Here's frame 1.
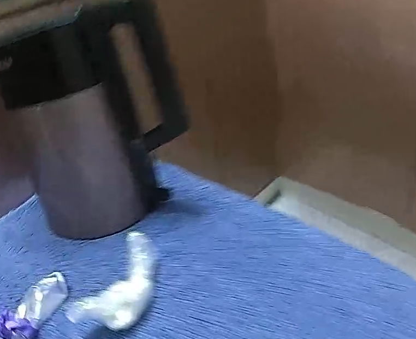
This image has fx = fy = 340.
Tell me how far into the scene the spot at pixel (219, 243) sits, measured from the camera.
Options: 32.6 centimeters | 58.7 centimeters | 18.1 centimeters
32.6 centimeters
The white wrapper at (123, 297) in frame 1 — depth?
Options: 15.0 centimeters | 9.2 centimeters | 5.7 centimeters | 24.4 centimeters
24.4 centimeters
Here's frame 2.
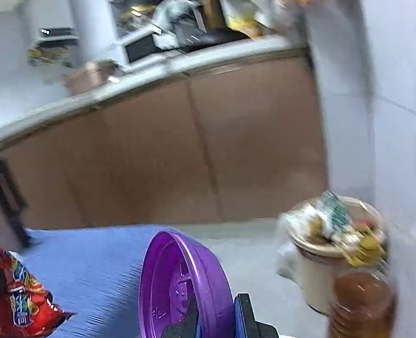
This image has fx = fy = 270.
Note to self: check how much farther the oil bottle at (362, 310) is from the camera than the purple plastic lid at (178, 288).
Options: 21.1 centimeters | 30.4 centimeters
30.4 centimeters
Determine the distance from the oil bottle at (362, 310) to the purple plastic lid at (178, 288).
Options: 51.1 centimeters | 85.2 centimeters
51.1 centimeters
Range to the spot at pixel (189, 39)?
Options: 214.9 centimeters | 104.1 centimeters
104.1 centimeters
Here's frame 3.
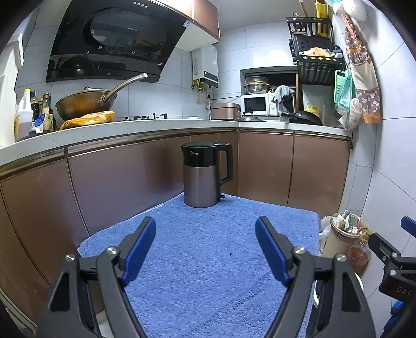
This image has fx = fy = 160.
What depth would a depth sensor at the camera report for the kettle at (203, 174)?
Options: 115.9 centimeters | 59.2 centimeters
59.2 centimeters
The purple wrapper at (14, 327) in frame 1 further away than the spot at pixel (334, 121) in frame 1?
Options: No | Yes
No
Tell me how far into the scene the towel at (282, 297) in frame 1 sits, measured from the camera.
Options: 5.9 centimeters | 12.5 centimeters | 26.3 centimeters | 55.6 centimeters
26.3 centimeters
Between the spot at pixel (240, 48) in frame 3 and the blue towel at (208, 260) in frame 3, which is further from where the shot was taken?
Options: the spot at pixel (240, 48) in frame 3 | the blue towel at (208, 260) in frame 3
the spot at pixel (240, 48) in frame 3
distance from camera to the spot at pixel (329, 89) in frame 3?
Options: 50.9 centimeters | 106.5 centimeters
106.5 centimeters
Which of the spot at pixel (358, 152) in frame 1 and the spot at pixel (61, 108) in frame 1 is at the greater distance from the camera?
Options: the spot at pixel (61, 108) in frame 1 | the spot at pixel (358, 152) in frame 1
the spot at pixel (358, 152) in frame 1
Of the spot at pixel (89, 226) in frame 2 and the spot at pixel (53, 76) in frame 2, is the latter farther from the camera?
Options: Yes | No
Yes
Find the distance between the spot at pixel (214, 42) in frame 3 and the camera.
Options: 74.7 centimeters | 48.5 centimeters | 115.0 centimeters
115.0 centimeters
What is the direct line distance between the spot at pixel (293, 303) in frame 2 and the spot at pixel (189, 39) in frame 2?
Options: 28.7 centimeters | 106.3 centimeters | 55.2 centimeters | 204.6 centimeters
106.3 centimeters
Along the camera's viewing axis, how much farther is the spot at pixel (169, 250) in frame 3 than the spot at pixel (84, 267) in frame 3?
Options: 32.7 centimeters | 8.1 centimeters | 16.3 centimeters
32.7 centimeters
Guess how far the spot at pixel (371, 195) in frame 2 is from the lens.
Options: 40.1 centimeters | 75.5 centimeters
75.5 centimeters
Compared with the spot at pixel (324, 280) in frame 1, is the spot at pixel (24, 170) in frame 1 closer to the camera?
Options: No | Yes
No
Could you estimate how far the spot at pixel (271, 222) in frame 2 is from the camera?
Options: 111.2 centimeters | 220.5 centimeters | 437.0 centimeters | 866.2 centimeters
111.2 centimeters
